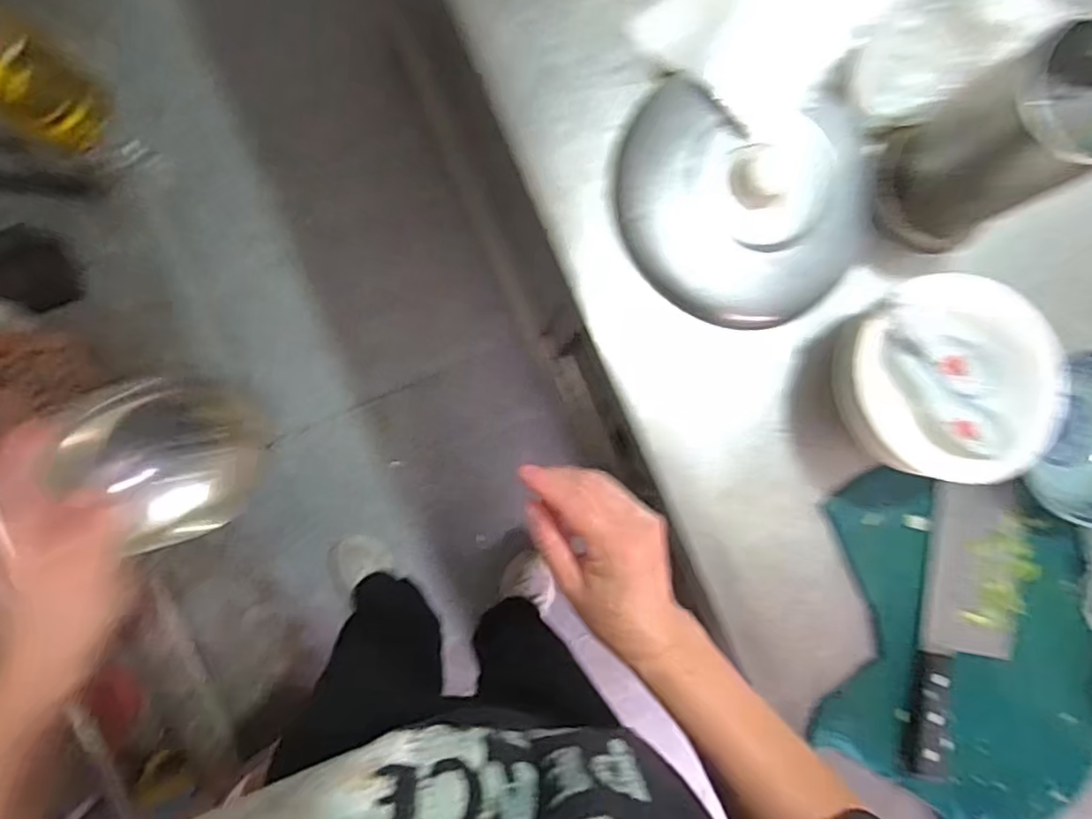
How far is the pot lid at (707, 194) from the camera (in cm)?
52.5
